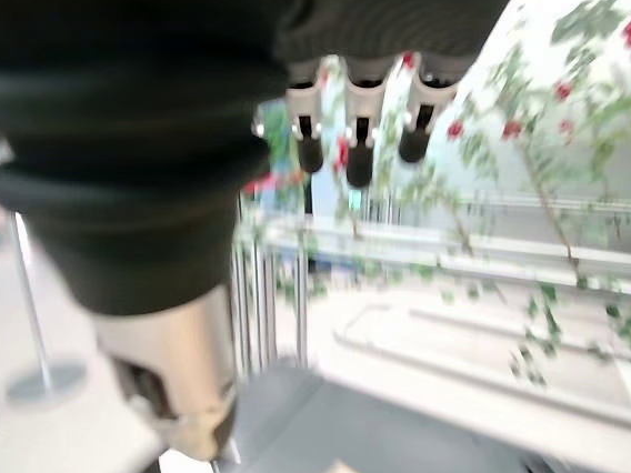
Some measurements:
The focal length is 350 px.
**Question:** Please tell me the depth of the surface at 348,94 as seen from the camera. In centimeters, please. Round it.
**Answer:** ~14 cm

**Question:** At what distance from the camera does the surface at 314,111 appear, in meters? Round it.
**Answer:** ~0.14 m

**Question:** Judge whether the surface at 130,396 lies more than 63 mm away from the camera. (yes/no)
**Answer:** yes

